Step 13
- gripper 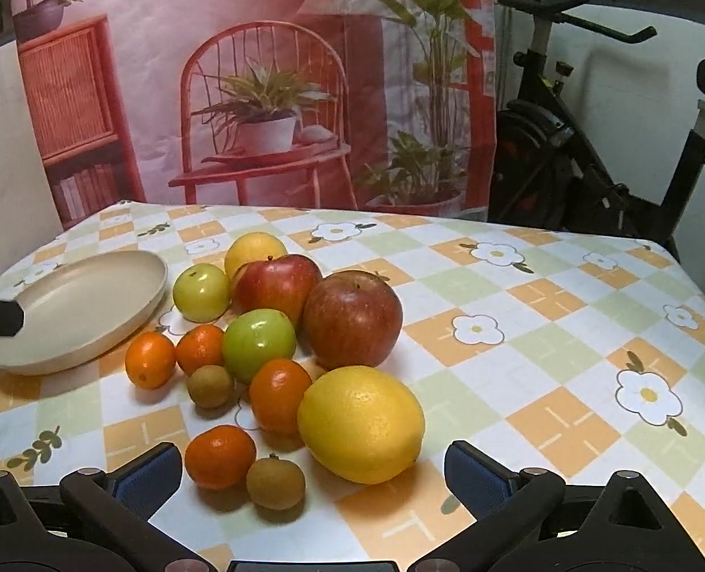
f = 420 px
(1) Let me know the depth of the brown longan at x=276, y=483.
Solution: 175 mm.
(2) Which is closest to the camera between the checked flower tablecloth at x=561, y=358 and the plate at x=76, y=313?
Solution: The checked flower tablecloth.
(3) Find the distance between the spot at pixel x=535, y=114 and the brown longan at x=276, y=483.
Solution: 1321 mm.
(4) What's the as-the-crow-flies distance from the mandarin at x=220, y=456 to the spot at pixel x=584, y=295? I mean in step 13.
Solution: 330 mm.
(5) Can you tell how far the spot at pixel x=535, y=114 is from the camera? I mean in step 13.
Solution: 1164 mm.
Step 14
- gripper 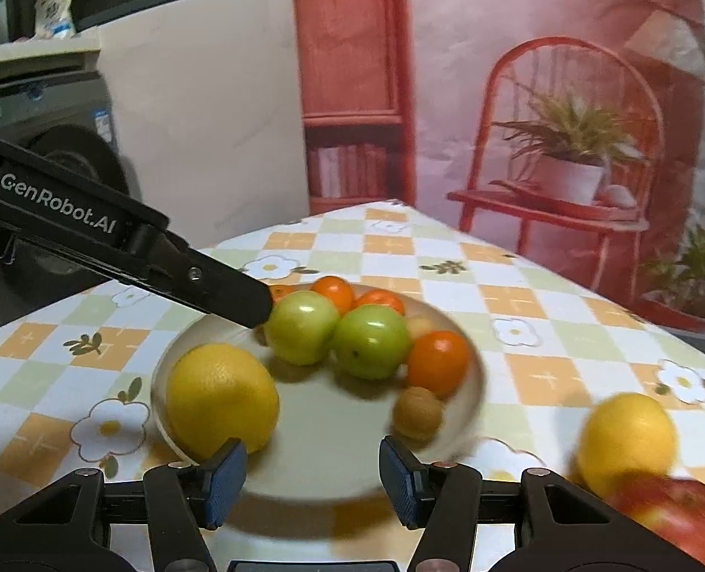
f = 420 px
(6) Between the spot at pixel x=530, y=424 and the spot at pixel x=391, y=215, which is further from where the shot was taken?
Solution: The spot at pixel x=391, y=215.
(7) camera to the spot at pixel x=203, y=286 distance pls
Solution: 138 mm.
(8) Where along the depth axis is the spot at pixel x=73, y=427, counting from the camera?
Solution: 219 mm.
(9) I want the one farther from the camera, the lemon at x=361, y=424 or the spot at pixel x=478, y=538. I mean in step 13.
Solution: The lemon at x=361, y=424.
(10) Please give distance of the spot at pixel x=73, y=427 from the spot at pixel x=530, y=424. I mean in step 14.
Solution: 288 mm.
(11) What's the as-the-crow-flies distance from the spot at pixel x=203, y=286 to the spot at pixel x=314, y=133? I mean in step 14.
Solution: 697 mm.
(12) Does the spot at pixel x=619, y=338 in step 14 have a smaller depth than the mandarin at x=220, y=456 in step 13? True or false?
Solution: False.
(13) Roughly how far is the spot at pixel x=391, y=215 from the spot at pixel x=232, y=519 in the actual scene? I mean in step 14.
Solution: 455 mm.
